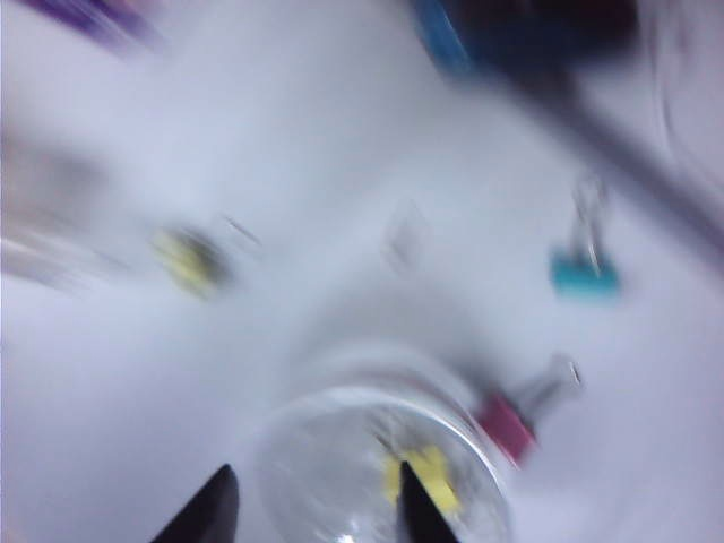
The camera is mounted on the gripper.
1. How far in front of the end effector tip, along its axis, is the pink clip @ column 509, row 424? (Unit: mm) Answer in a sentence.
Counting only the direction the gripper points, the pink clip @ column 509, row 424 is ahead of the jaw tips by 98 mm.
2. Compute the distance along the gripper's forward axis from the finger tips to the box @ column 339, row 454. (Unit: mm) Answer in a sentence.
The box @ column 339, row 454 lies ahead of the gripper tips, along the gripper axis, by 93 mm.
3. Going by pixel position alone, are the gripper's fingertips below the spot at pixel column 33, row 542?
No.
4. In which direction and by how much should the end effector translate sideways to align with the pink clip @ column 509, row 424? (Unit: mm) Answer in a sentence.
To line the gripper up with the pink clip @ column 509, row 424, it needs to move 69 mm right.
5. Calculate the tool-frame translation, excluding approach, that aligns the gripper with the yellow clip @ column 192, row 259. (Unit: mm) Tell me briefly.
Go 75 mm left and 39 mm down.
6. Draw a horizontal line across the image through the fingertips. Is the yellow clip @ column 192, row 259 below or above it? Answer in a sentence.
In the image, the yellow clip @ column 192, row 259 is above the fingertips.
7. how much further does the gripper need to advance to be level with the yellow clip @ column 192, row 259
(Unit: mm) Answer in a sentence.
The forward offset of the yellow clip @ column 192, row 259 from the gripper's fingertips along the gripper's pointing direction is 142 mm.
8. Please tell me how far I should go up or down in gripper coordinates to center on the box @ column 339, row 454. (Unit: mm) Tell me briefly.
Move the gripper 111 mm down.
